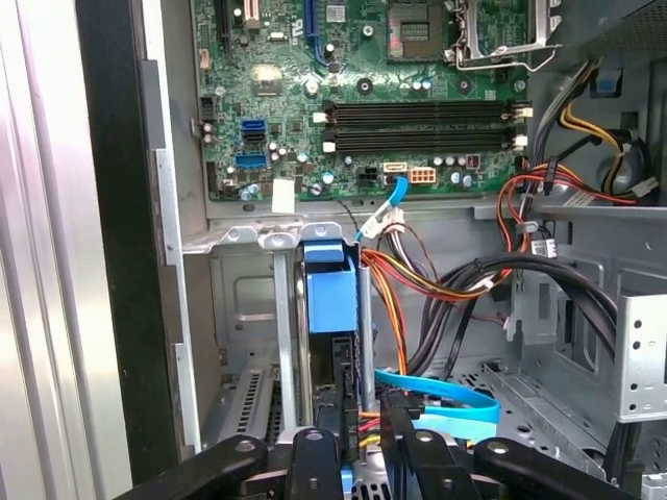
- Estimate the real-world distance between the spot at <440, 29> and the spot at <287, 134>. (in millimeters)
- About 140 mm apart.
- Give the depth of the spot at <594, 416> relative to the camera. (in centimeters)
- Somewhere near 26.1 cm.
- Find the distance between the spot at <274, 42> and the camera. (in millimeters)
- Depth: 300 mm.
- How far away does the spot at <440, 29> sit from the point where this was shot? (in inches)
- Looks like 12.1 in.
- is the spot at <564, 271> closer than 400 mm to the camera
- yes
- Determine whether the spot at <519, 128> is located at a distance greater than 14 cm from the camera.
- yes
